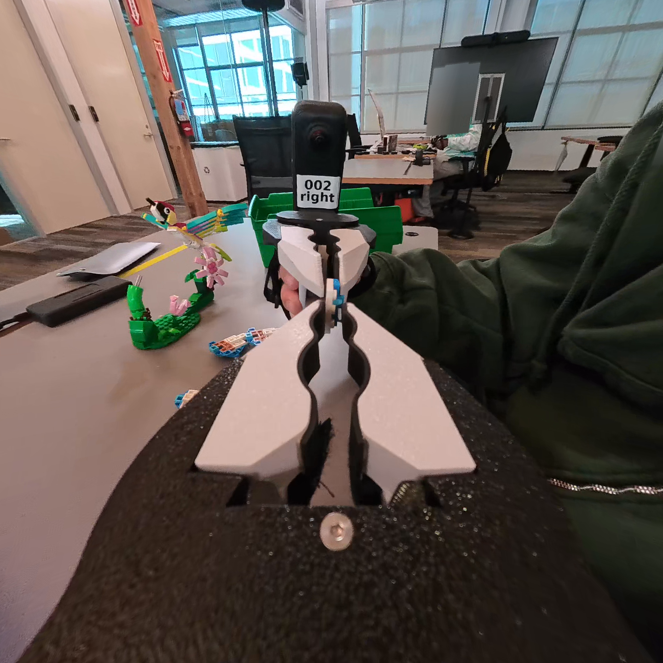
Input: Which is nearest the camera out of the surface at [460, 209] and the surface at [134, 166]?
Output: The surface at [460, 209]
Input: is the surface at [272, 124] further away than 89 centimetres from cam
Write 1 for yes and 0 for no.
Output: 1
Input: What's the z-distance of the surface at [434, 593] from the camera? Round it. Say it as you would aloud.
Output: Four centimetres
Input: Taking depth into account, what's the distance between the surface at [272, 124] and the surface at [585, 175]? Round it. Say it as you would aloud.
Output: Two hundred sixty-seven centimetres
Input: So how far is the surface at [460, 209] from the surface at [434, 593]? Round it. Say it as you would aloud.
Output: Three hundred eighty-two centimetres
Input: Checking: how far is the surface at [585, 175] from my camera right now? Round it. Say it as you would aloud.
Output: Two hundred forty-seven centimetres
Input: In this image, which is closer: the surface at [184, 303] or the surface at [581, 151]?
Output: The surface at [184, 303]
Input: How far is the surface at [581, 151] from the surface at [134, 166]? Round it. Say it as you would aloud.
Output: Six hundred fifty-nine centimetres
